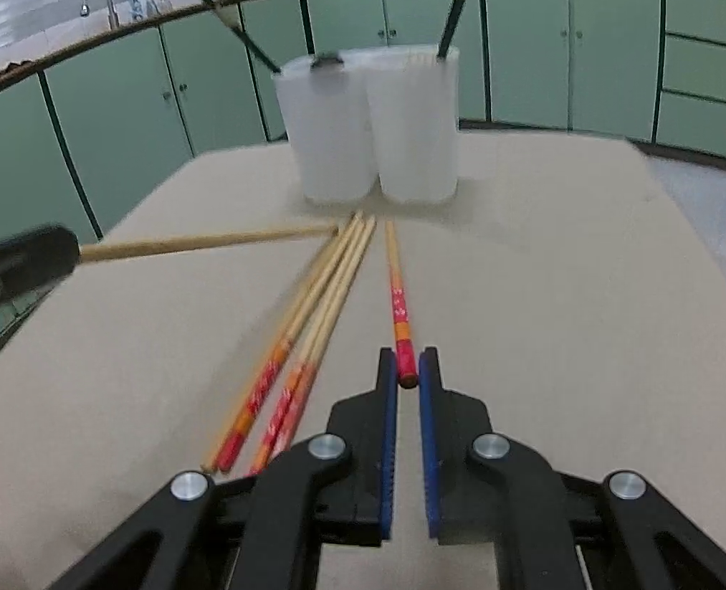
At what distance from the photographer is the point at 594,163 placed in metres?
0.379

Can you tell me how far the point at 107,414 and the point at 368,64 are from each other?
0.987 ft

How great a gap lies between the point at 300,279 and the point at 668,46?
1.668 metres

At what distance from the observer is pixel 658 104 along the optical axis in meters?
1.293

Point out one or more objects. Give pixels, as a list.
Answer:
- red chopstick [402, 317]

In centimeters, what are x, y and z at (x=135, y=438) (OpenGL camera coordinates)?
(-13.1, -8.3, -21.7)

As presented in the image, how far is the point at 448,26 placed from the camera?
0.256 m

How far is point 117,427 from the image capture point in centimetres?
22.4

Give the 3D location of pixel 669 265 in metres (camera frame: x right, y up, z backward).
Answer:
(0.209, 0.016, -0.248)

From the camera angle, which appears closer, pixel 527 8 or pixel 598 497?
pixel 598 497

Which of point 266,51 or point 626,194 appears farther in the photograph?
point 266,51

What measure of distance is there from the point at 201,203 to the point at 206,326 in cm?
20.9

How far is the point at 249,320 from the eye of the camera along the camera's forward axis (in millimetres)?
283

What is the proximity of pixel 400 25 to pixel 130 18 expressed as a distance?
1.314 m

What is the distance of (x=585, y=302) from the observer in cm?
24.2

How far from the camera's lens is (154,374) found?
25.5 cm

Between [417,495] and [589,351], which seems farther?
[589,351]

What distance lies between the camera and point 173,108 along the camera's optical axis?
145.6 cm
